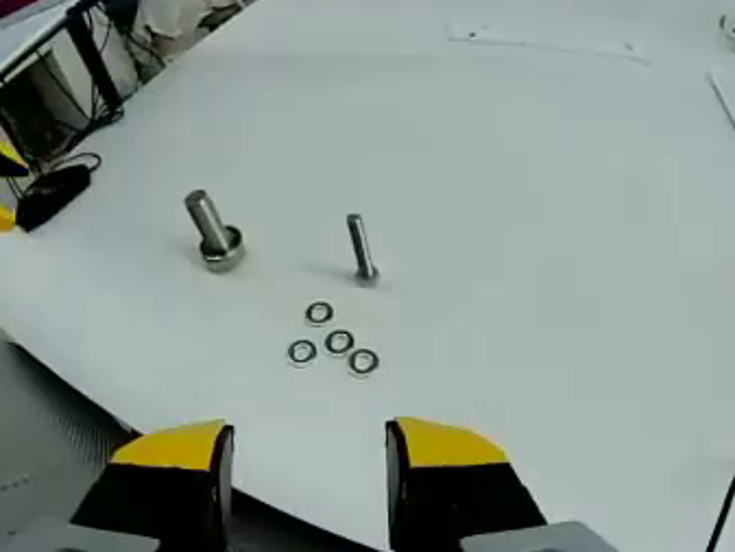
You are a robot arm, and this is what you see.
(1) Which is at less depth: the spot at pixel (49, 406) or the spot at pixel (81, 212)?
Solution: The spot at pixel (49, 406).
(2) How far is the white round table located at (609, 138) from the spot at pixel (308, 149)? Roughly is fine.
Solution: 300 millimeters.
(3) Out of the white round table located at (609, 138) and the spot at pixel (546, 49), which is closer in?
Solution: The white round table located at (609, 138).
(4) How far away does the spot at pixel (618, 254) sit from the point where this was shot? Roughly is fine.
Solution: 307 millimeters.
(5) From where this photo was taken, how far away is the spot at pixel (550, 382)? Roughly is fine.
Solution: 260 millimeters.
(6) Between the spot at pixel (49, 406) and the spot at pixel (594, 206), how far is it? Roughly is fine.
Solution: 466 millimeters.
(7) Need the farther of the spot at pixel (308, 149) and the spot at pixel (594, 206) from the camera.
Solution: The spot at pixel (308, 149).
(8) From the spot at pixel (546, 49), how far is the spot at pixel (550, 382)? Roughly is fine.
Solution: 447 millimeters.
